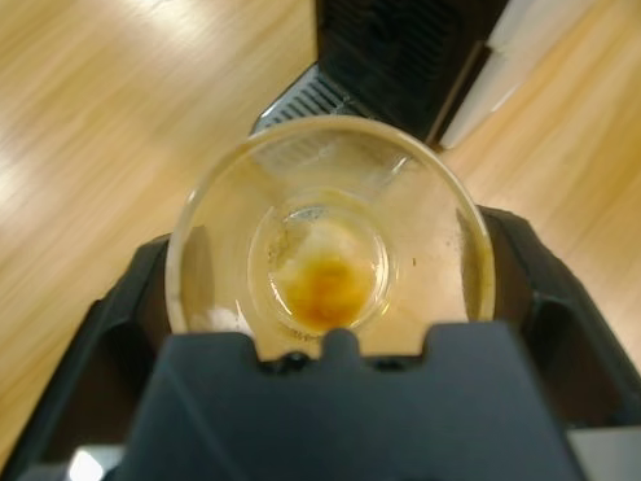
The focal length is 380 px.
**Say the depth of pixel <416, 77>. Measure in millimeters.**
Roughly 178 mm.

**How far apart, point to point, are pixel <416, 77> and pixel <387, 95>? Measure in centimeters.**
3.0 cm or so.

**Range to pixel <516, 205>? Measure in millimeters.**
Close to 240 mm.

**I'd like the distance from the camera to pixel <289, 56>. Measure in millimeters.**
I'd say 267 mm.

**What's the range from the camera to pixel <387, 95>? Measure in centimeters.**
Looks like 20.6 cm.

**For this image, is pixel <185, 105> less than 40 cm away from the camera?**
Yes.

